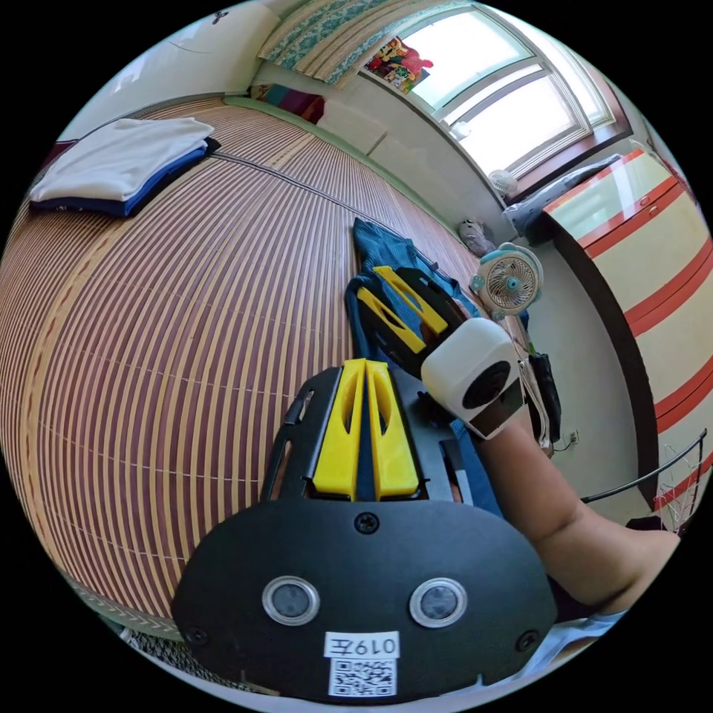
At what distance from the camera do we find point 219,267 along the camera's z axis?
8.02 inches

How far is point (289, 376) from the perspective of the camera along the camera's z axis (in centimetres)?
21.2

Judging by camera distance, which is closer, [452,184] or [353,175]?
[353,175]

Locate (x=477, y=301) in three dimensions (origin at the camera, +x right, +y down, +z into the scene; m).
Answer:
(0.525, -0.278, 0.834)

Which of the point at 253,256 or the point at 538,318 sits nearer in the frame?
the point at 253,256

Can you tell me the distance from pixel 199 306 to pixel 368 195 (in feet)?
2.29

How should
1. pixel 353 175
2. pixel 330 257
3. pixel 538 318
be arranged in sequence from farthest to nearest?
1. pixel 538 318
2. pixel 353 175
3. pixel 330 257

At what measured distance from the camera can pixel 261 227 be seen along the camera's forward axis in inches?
10.38

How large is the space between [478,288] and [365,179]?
0.69m

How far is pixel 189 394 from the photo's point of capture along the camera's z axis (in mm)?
149

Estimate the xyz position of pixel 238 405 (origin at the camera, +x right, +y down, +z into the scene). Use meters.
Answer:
(-0.112, 0.039, 0.173)

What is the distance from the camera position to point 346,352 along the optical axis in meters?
0.27

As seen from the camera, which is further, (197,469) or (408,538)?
(197,469)

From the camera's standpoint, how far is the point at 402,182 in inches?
45.97

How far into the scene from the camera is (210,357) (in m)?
0.17

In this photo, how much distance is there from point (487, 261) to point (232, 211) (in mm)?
963

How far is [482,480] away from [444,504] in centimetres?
46.2

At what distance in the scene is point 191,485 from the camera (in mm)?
122

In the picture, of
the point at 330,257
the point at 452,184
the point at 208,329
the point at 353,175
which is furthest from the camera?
the point at 452,184

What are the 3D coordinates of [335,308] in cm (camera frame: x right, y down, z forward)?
(-3.4, -7.5, 28.3)

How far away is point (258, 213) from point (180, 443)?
34.5cm

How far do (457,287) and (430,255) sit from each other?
15.9 centimetres

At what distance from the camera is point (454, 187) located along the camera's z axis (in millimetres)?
1190
